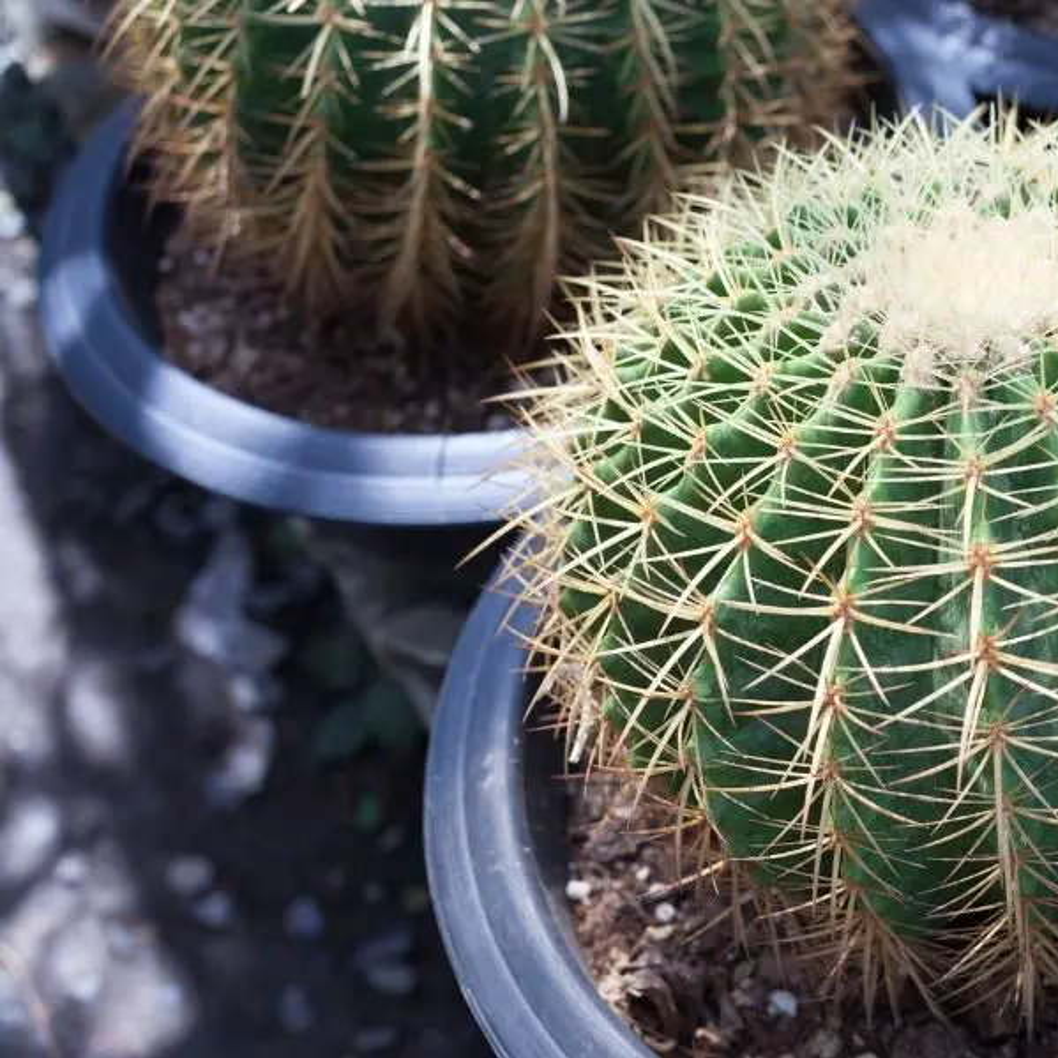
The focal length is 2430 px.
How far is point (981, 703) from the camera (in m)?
0.609
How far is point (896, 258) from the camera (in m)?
0.644
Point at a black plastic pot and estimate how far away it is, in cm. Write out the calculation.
Location: (202, 414)
Edges: (43, 248), (488, 520)
Size in pixels = sqrt((488 - 43)^2 + (520 - 248)^2) = 522 px
Physical size: about 19.0 cm
Depth = focal length * physical size / size in pixels = 2430 * 19.0 / 522 = 88.4 cm
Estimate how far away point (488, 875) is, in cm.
72.6
